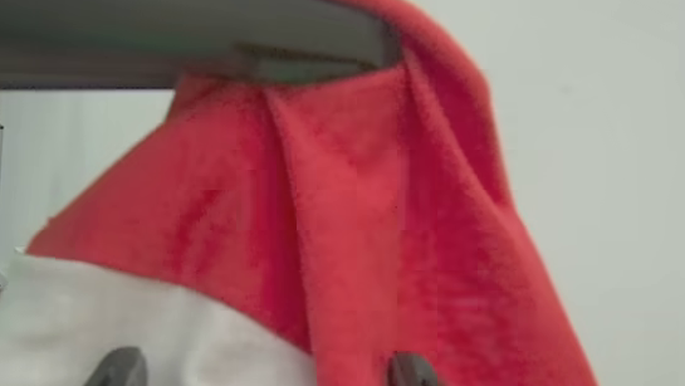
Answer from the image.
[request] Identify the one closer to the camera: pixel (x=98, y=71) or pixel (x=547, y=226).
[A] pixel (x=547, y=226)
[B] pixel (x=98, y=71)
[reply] [B] pixel (x=98, y=71)
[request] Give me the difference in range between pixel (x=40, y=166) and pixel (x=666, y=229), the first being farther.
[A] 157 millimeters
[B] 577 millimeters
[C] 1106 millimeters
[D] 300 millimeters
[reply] [D] 300 millimeters
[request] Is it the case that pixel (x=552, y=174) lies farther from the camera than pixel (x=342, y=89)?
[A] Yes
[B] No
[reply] [A] Yes
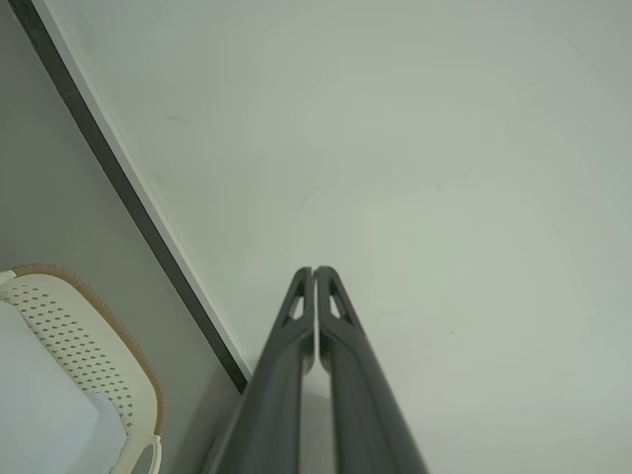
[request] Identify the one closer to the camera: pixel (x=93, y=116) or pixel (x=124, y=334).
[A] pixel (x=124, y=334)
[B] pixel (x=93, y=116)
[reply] [A] pixel (x=124, y=334)
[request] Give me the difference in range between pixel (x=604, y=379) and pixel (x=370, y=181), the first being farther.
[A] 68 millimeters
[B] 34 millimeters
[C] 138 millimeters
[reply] [C] 138 millimeters
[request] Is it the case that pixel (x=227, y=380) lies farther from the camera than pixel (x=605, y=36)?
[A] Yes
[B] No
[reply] [A] Yes
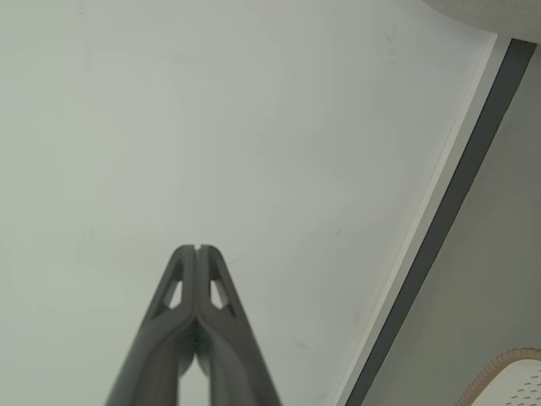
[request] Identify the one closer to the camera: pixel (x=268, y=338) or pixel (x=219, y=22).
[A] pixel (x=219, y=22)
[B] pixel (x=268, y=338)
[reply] [A] pixel (x=219, y=22)
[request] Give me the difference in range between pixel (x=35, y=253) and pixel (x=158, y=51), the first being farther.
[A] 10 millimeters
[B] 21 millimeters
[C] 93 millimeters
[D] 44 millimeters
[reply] [C] 93 millimeters
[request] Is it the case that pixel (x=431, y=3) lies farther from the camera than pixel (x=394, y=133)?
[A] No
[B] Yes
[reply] [A] No
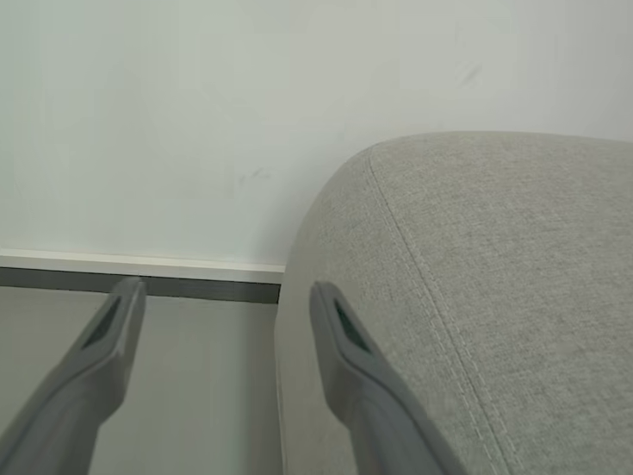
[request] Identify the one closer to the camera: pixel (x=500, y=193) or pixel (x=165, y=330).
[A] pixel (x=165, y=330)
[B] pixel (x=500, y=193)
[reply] [B] pixel (x=500, y=193)
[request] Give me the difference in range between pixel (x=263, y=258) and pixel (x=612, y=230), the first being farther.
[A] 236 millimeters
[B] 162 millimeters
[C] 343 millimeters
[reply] [C] 343 millimeters
